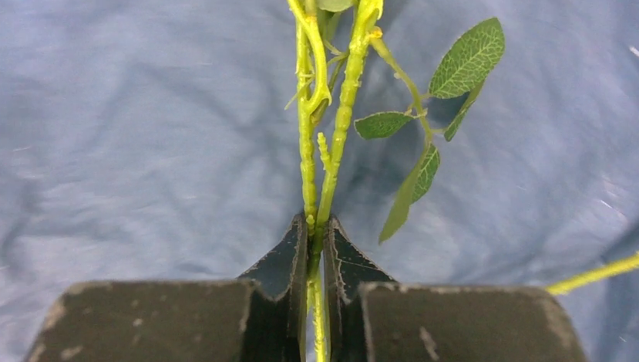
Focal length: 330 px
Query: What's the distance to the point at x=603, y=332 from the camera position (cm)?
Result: 17.0
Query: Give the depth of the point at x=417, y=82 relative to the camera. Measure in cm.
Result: 14.4
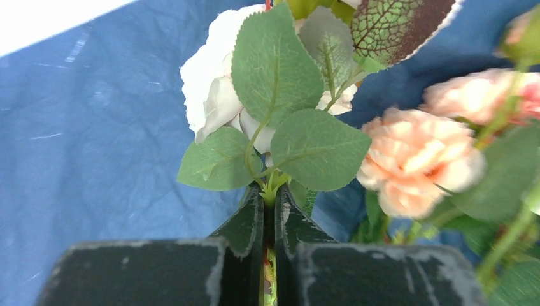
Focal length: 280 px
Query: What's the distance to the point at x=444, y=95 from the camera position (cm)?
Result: 15.7
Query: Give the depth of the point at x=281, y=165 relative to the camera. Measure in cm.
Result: 10.5
